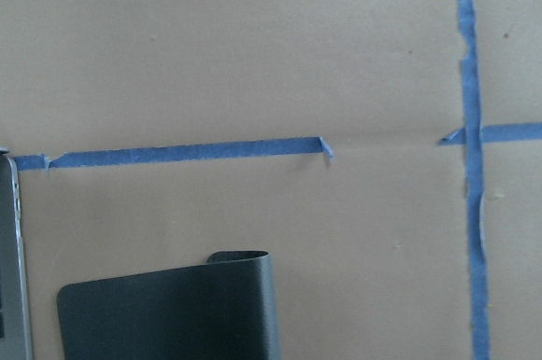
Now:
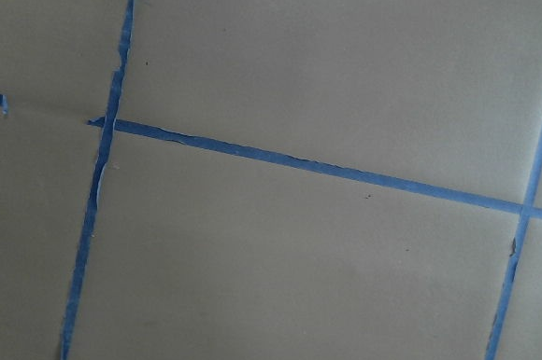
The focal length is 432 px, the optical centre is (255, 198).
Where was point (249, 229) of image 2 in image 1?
out of view
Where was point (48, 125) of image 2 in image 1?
[387, 161]
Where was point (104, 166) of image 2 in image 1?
[481, 198]
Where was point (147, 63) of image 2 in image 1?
[506, 35]
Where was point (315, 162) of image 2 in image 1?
out of view
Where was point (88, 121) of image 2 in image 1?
[442, 141]
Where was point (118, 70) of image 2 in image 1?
[467, 57]
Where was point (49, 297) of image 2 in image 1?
out of view
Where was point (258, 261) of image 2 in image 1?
out of view
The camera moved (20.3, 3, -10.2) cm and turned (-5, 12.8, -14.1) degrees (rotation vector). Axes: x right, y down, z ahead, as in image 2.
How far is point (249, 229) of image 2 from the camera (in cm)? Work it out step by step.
In image 1: out of view, so can't triangulate
Depth ≈ 39.4 cm
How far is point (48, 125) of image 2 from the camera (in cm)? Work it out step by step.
In image 1: (387, 161)
Lens distortion: small
Without the rotation = (387, 161) rotated by (5, -12.8, 14.1) degrees = (297, 146)
Parallax in x = 297 - 48 = 249 px
Pixels from centre = 297 - 255 = 42 px
Depth = (focal length · move right - pixels from centre · move ahead) / parallax = (432 · 20.3 - 42 · (-10.2)) / 249 = (8769.6 - (-428.4)) / 249 = 9198 / 249 = 36.9 cm
